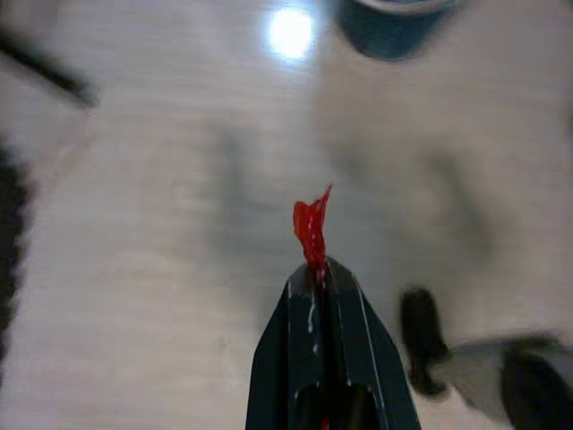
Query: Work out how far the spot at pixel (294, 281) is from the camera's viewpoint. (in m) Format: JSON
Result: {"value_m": 0.091}
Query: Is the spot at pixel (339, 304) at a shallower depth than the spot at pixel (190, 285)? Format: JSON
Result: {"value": true}
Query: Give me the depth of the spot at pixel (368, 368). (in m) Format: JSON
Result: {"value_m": 0.069}
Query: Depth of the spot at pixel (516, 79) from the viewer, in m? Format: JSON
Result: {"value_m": 0.690}
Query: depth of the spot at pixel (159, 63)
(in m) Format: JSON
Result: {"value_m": 0.695}
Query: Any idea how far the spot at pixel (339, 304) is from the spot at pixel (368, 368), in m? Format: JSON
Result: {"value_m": 0.016}
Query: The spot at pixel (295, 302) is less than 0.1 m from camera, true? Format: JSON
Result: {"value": true}
